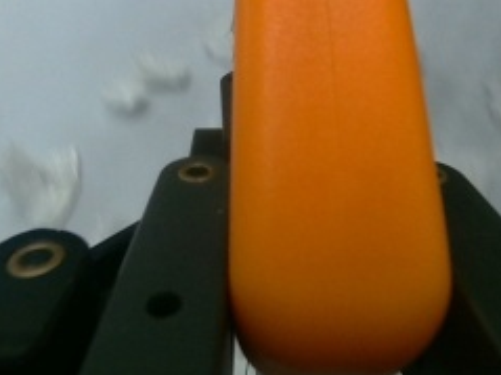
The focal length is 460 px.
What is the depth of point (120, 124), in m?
0.25
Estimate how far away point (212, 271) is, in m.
0.06
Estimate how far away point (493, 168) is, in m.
0.24
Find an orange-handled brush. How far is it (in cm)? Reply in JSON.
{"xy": [340, 265], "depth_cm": 6.1}
